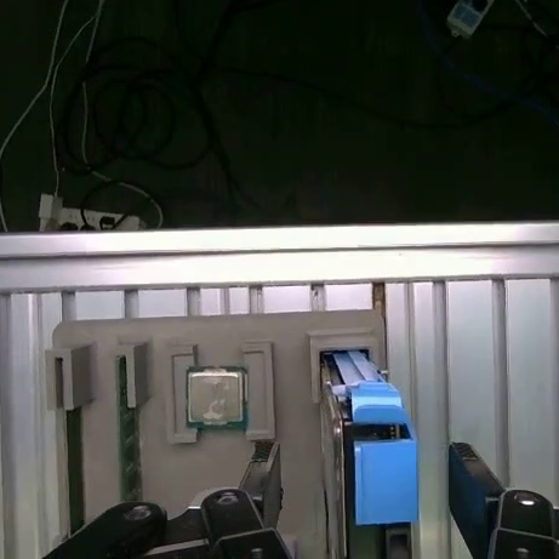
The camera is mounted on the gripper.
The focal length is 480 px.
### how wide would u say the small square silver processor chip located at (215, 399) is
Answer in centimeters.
Just about 3.6 cm.

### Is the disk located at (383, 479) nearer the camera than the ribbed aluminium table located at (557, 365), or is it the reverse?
The disk.

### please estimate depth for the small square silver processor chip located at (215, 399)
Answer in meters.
It's roughly 0.287 m from the lens.

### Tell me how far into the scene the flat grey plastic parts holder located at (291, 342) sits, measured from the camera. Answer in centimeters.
Looks like 30.1 cm.

